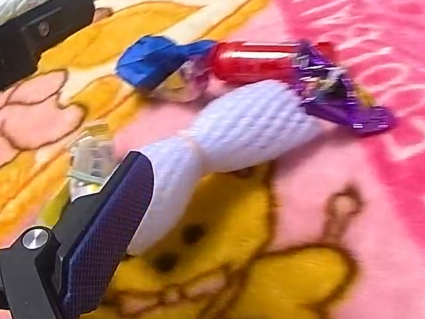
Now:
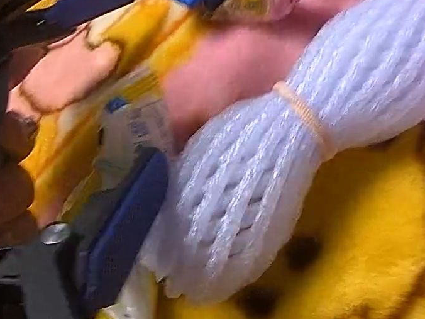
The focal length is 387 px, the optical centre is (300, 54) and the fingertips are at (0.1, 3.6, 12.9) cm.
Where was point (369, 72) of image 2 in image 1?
[231, 129]
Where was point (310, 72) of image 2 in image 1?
[198, 126]
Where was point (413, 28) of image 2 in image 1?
[261, 107]
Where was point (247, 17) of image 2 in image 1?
[172, 97]
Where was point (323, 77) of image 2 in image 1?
[205, 129]
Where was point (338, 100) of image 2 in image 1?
[212, 142]
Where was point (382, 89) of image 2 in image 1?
[237, 139]
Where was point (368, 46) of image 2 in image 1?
[233, 114]
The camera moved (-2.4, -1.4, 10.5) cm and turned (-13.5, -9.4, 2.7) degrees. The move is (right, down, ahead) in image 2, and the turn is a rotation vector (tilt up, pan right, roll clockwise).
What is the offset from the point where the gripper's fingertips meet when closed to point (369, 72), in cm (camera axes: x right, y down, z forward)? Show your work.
Same point in image 1: (231, 129)
Lens distortion: small
Without the rotation = (231, 129) rotated by (13.5, 9.4, -2.7) degrees = (297, 38)
Shift in x = 297 - 369 = -72 px
Pixels from centre = 297 - 300 = -3 px
Depth = (focal length × move right - pixels from centre × move ahead) / shift = (387 × (-2.4) - (-3) × 10.5) / (-72) = (-928.8 - (-31.5)) / (-72) = -897.3 / (-72) = 12.5 cm
Right of the camera = (x - centre x) × depth / focal length = (369 - 300) × 12.5 / 387 = 2.2 cm
Down from the camera = (y - centre y) × depth / focal length = (72 - 54) × 12.5 / 387 = 0.6 cm
From the fingertips = (right, down, depth) - fingertips = (2.2, 0.6, 12.5) - (0.1, 3.6, 12.9) = (2.1, -3.0, -0.4) cm
Between the fingers? no
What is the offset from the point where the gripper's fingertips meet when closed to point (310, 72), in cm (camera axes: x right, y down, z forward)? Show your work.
Same point in image 1: (198, 126)
Lens distortion: too large to triangulate
Estimated depth ≈ 12.1 cm
Right of the camera = (x - centre x) × depth / focal length = (310 - 300) × 12.1 / 387 = 0.3 cm
Down from the camera = (y - centre y) × depth / focal length = (72 - 54) × 12.1 / 387 = 0.6 cm
From the fingertips = (right, down, depth) - fingertips = (0.3, 0.6, 12.1) - (0.1, 3.6, 12.9) = (0.2, -3.0, -0.8) cm
Between the fingers? no
